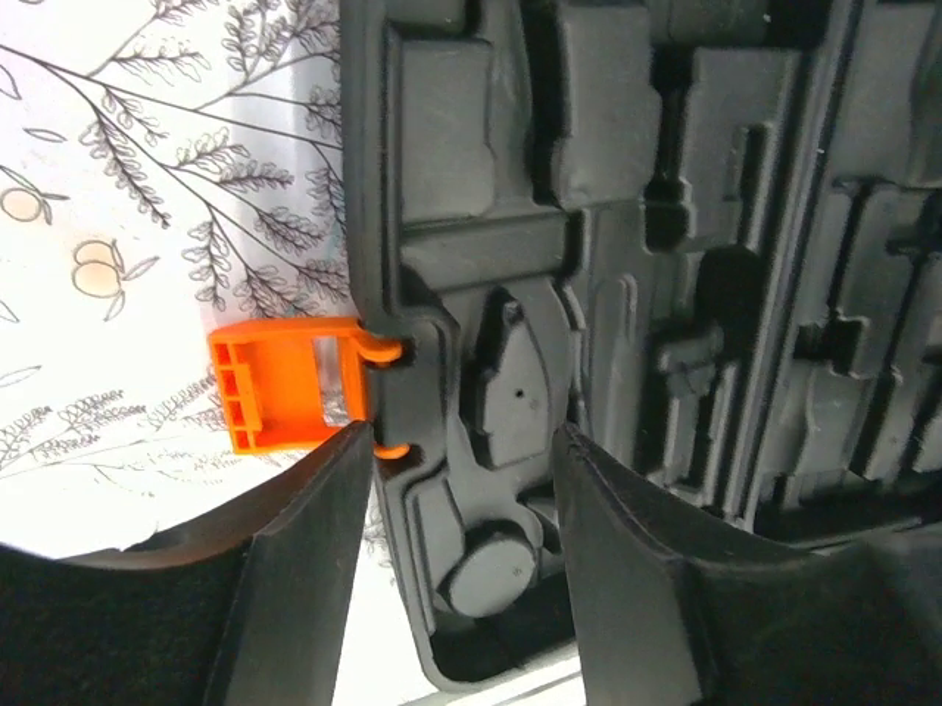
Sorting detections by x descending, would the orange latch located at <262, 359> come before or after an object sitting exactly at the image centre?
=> after
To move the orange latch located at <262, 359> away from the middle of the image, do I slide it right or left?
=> left
